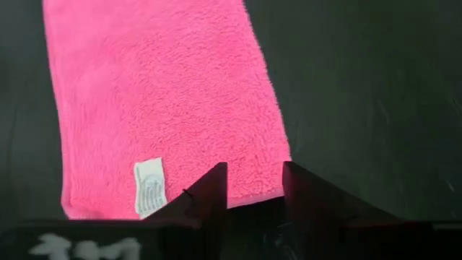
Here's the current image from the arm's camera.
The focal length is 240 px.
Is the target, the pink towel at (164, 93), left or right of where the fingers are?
From the hand's current position, the pink towel is to the left.
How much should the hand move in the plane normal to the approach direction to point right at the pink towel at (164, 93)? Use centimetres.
Aligning the claw with the pink towel at (164, 93) in the gripper frame takes 5.7 centimeters left and 2.3 centimeters up.
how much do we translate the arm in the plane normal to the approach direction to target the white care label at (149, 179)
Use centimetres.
The horizontal and vertical correction to target the white care label at (149, 179) is 6.3 centimeters left and 2.6 centimeters down.
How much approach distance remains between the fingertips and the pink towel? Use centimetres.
Moving straight along its axis, the tool tip reaches the level of the pink towel after 6.5 centimeters.
